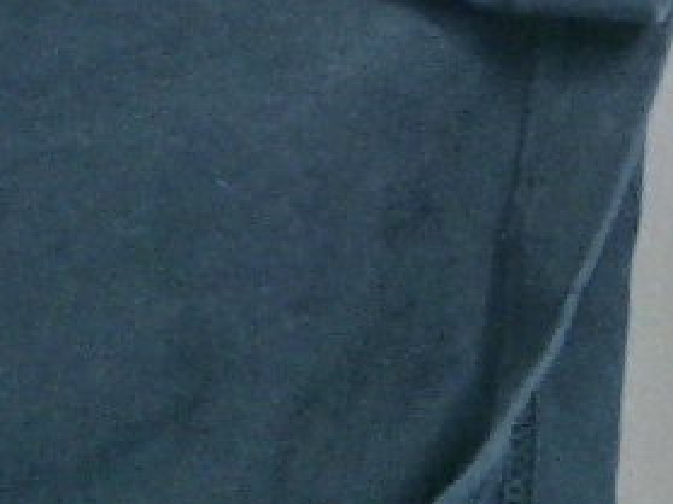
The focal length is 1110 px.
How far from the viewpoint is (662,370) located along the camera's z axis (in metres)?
0.193

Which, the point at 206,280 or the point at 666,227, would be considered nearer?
the point at 206,280

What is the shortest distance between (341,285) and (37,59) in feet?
0.200

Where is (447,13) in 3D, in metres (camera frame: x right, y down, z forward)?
(0.019, -0.040, 0.184)

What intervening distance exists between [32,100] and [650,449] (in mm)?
118

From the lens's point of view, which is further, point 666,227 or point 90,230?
point 666,227

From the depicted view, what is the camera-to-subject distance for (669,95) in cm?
19.5

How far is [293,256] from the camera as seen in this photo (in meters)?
0.175

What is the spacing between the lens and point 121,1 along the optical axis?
18.1cm

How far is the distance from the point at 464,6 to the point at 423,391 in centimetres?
6.4

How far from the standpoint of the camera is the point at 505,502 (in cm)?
17.7

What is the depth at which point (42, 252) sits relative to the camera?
0.171 meters

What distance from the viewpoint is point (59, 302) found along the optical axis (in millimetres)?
171

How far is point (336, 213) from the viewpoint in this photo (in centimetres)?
17.7

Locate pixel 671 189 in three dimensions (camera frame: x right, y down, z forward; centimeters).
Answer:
(5.8, -1.1, 19.4)

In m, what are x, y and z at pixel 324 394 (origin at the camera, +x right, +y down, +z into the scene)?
(-0.002, 0.022, 0.172)

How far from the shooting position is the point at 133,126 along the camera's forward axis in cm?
17.6

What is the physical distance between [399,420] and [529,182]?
4.5 centimetres

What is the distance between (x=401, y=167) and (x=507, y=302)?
2.8 cm

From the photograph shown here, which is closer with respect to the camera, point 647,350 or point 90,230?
point 90,230
